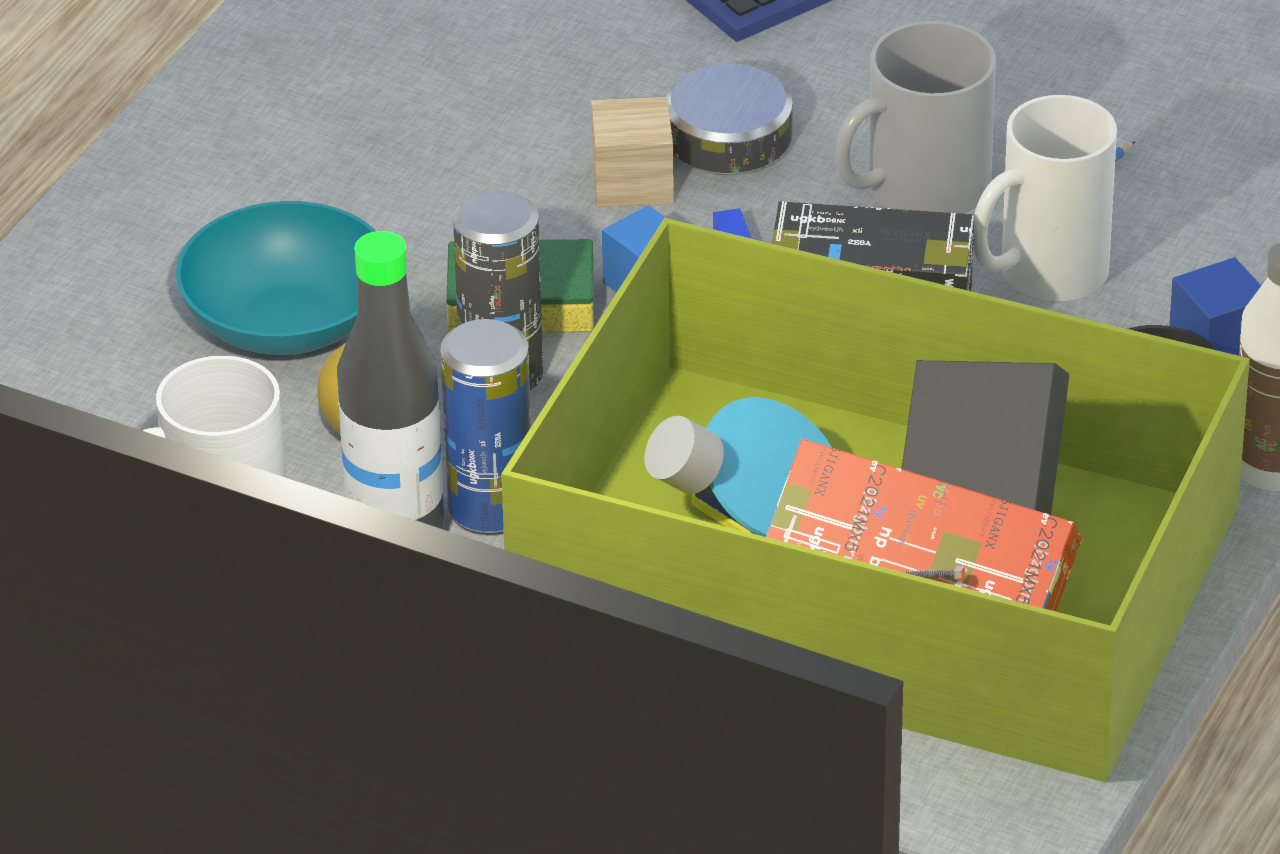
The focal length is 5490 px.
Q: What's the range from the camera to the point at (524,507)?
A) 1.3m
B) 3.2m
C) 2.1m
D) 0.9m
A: B
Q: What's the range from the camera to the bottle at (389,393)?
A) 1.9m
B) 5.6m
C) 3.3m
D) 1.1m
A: C
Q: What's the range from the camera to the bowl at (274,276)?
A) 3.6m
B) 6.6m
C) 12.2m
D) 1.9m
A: A
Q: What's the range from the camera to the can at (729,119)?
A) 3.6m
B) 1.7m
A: A
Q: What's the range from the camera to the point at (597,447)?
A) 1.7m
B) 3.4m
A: B
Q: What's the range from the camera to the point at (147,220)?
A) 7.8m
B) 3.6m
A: B
